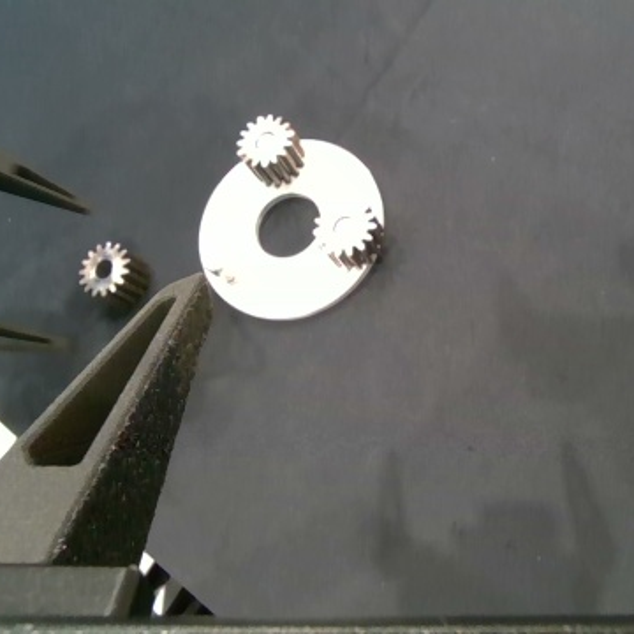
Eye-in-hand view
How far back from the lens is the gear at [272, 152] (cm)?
39.4 centimetres.
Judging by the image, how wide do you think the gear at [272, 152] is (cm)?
4.7 centimetres.
